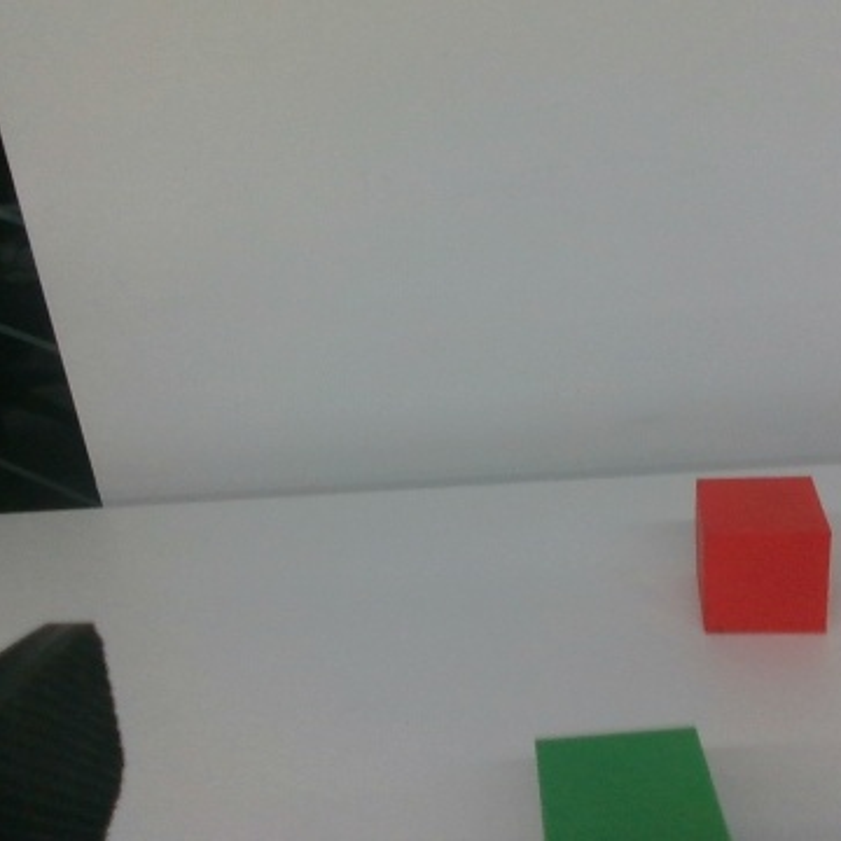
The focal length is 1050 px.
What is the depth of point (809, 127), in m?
0.549
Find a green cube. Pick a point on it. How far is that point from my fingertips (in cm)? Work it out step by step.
Where the fingertips would meet: pixel (528, 679), depth: about 11.9 cm
Green cube: pixel (624, 786), depth: about 30.3 cm
Ahead = object depth - fingertip depth = 30.3 - 11.9 = 18.4 cm
Right of the fingertips: about 3.3 cm
Down from the fingertips: about 7.5 cm
Total distance = sqrt(ahead^2 + right^2 + down^2) = sqrt(18.4^2 + 3.3^2 + 7.5^2) = 20.1 cm
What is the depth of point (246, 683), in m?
0.439
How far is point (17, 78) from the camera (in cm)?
54.6
